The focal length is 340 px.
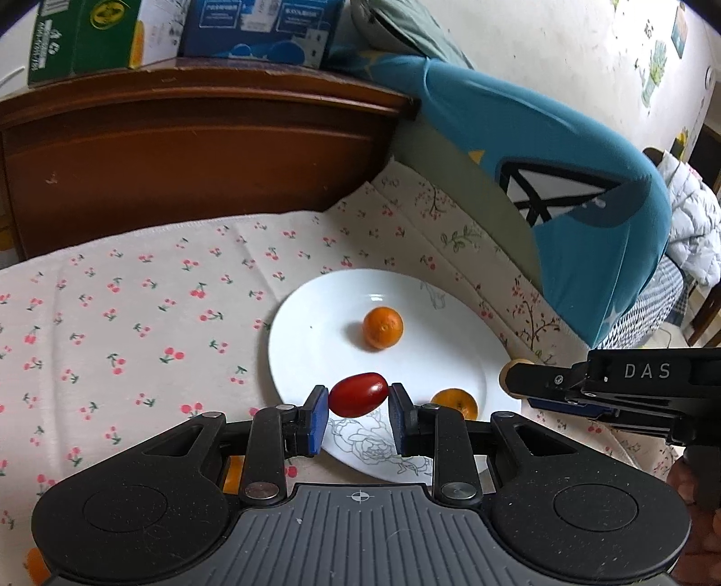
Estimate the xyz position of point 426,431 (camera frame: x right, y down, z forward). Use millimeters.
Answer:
(21, 38, 101)

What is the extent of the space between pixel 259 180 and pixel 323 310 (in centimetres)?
17.5

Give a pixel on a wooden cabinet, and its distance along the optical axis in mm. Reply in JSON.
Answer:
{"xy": [203, 149], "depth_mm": 278}

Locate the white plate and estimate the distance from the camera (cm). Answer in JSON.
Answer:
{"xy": [316, 343], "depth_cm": 24.6}

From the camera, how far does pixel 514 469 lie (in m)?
0.066

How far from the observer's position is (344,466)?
18.7 cm

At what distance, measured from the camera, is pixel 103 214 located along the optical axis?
0.862ft

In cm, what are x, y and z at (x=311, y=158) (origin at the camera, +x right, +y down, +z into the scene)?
(-5.5, -16.9, 34.4)

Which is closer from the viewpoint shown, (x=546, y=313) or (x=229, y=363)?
(x=229, y=363)

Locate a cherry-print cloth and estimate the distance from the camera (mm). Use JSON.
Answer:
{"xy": [135, 316], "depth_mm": 213}

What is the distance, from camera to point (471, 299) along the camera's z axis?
1.025 feet

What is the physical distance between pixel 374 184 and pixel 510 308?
218mm

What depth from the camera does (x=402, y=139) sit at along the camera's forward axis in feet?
1.213

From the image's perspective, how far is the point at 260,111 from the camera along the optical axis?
27.7cm

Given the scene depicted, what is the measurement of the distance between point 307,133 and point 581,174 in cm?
26.9

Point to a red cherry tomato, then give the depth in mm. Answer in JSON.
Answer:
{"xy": [359, 393], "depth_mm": 140}

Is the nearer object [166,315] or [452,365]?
[166,315]

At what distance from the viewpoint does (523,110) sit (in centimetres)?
23.0

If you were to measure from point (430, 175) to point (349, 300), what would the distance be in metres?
0.173

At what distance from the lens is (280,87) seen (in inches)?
10.18

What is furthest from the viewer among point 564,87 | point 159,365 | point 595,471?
point 564,87
